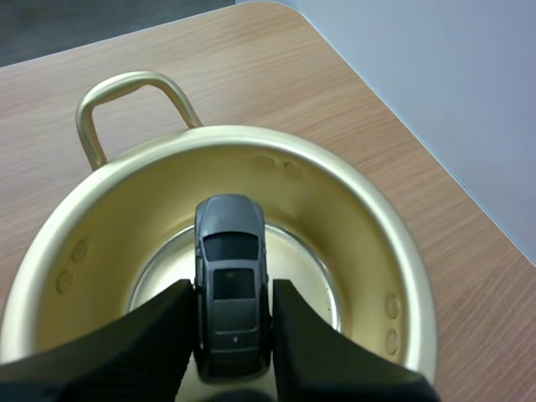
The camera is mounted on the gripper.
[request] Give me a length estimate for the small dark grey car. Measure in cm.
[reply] approx. 6.3 cm
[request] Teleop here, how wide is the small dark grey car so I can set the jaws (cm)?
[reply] approx. 2.5 cm
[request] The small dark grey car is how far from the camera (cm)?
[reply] approx. 10.7 cm
